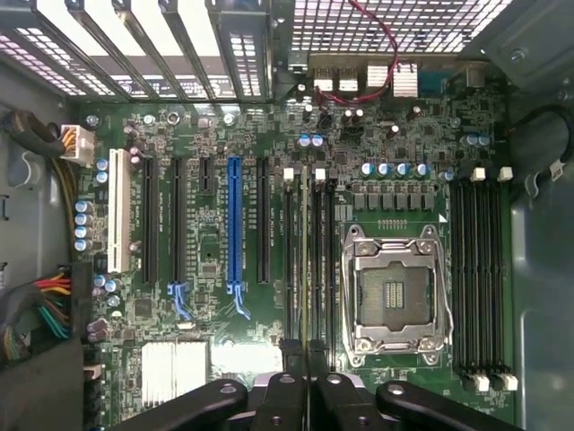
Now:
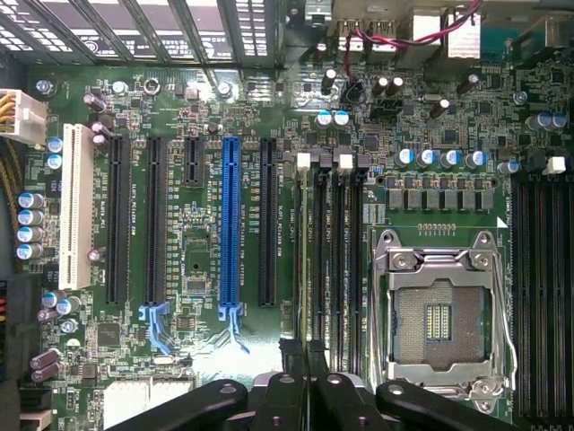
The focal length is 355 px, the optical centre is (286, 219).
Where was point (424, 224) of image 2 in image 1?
[382, 220]
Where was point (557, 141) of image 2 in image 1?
[485, 155]
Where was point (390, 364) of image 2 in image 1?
[357, 326]
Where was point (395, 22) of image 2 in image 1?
[356, 69]
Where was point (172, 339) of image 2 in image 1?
[191, 310]
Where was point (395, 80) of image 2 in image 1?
[358, 112]
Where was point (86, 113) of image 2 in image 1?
[124, 139]
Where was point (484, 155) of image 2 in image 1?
[427, 167]
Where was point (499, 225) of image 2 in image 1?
[440, 220]
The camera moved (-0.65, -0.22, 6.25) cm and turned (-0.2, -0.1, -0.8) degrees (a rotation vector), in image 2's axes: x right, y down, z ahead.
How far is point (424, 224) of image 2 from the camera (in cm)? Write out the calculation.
Same point in image 1: (382, 220)
Lens distortion: small
With the camera's turn undone = (382, 220) rotated by (0.2, 0.1, 0.8) degrees = (383, 220)
Disparity in x = 383 - 424 = -41 px
Pixels from centre = 383 - 286 = 97 px
Depth = (focal length · move right - pixels from centre · move ahead) / disparity = (355 · (-0.65) - 97 · 6.25) / (-41) = (-230.75 - 606.25) / (-41) = -837 / (-41) = 20.4 cm
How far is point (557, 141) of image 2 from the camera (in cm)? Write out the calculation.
Same point in image 1: (485, 155)
Lens distortion: small
With the camera's turn undone = (485, 155) rotated by (0.2, 0.1, 0.8) degrees = (487, 156)
Disparity in x = 487 - 557 = -70 px
Pixels from centre = 487 - 286 = 201 px
Depth = (focal length · move right - pixels from centre · move ahead) / disparity = (355 · (-0.65) - 201 · 6.25) / (-70) = (-230.75 - 1256.25) / (-70) = -1487 / (-70) = 21.2 cm
